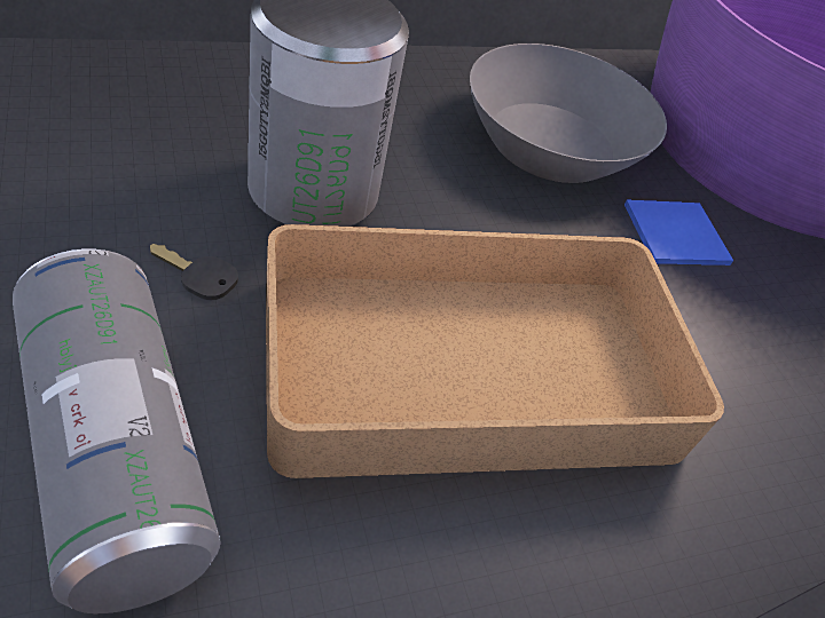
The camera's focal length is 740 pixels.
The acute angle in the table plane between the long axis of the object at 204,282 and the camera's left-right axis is 28°.
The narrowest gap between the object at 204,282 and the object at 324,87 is 1.6 in.
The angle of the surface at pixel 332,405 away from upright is 90°.
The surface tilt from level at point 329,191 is 90°.
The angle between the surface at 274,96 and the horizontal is 90°.
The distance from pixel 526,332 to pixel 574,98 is 9.0 in.
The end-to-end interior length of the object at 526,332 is 7.5 in.
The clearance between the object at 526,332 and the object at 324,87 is 1.2 in.
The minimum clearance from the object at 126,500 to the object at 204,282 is 1.2 in.
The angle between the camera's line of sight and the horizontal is 47°.
